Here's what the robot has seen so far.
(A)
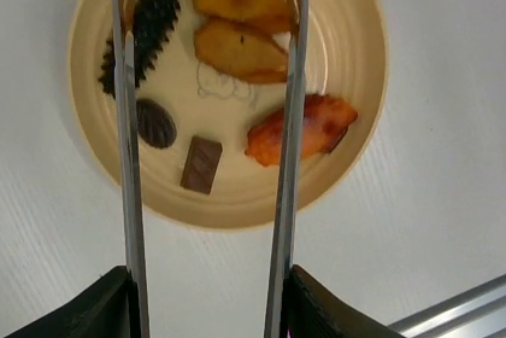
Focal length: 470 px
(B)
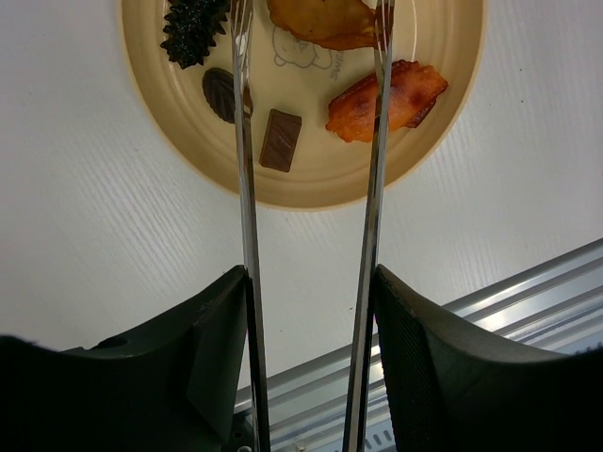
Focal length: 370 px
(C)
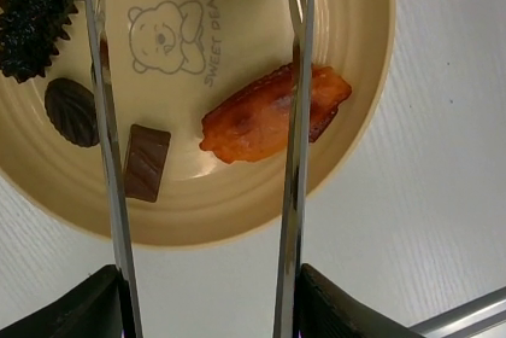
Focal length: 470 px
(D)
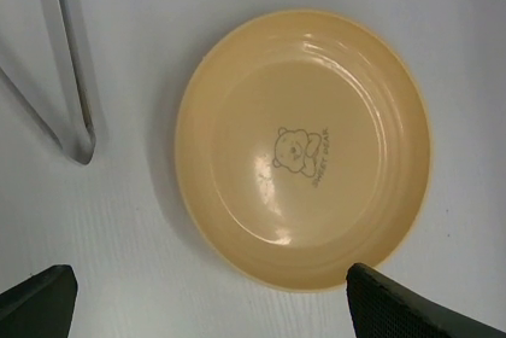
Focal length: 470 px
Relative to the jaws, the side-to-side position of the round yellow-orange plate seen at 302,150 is 7cm to the right.
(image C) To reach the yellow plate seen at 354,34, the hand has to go right.
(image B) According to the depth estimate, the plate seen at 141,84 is 20cm from the camera.
